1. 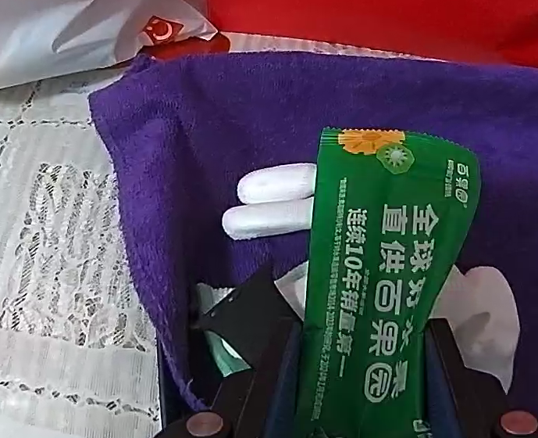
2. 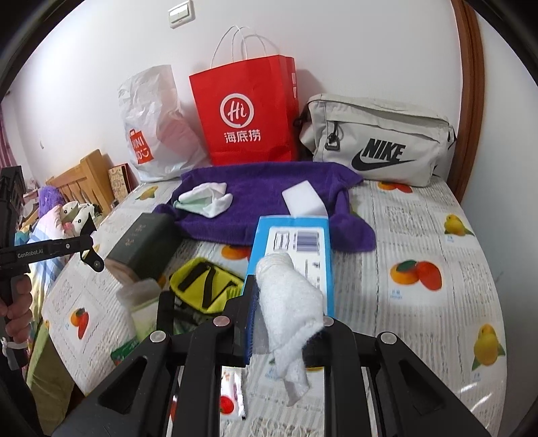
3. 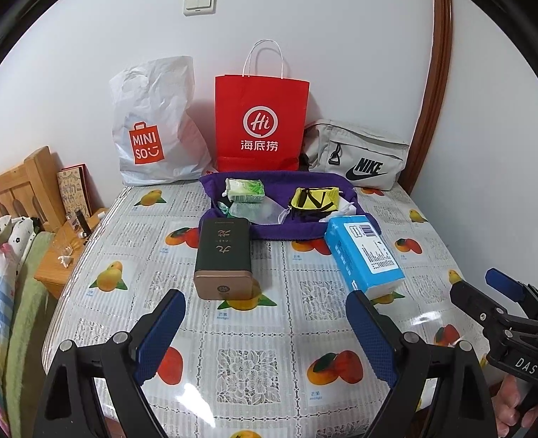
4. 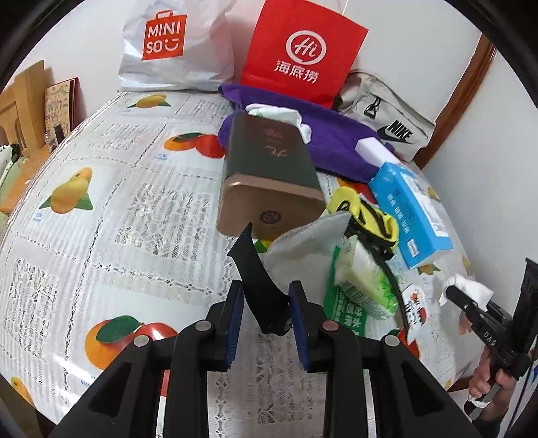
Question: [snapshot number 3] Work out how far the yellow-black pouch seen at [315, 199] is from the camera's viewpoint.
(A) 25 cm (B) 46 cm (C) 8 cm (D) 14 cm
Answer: B

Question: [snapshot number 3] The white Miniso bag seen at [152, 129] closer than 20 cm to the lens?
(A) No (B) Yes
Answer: A

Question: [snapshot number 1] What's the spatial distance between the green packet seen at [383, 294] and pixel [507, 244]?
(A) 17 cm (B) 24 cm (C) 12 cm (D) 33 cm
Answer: C

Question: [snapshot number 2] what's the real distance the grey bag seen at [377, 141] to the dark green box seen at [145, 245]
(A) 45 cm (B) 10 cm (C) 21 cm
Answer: A

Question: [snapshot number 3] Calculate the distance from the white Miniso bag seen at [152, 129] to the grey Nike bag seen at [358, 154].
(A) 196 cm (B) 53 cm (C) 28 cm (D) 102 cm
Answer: B

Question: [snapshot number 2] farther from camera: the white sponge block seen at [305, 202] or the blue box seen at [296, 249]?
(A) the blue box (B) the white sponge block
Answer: B

